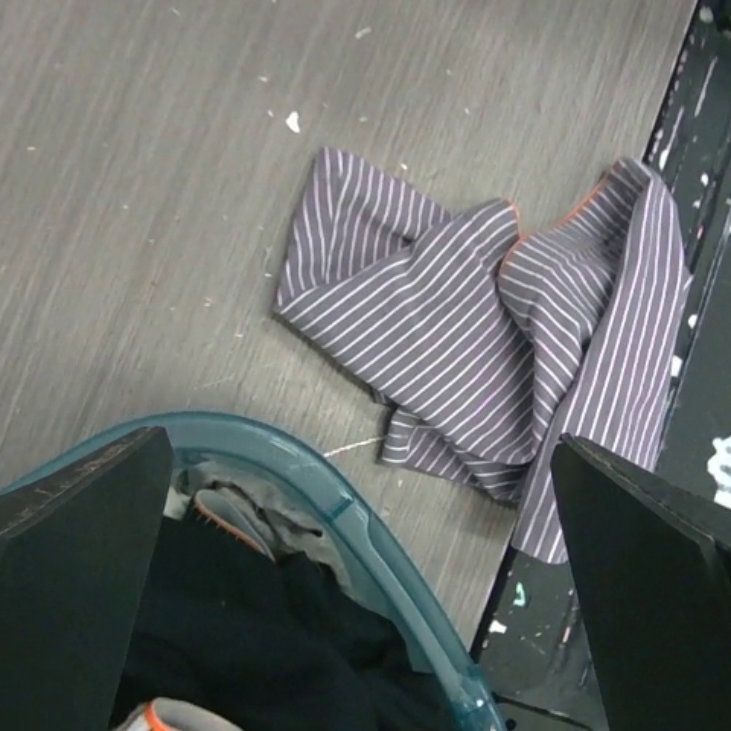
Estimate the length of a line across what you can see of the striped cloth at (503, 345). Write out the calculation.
Actual size: about 19.4 cm
Edge pixels: (276, 305), (669, 375)
Size in pixels = sqrt((669 - 276)^2 + (375 - 305)^2) = 399 px
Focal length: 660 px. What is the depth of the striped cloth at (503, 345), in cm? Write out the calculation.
Distance = focal length * actual size / size in pixels = 660 * 19.4 / 399 = 32.1 cm
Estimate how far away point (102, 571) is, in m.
0.111
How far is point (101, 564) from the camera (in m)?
0.111
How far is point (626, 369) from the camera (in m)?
0.312
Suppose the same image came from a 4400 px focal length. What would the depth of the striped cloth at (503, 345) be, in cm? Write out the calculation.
Distance = focal length * actual size / size in pixels = 4400 * 19.4 / 399 = 213.9 cm
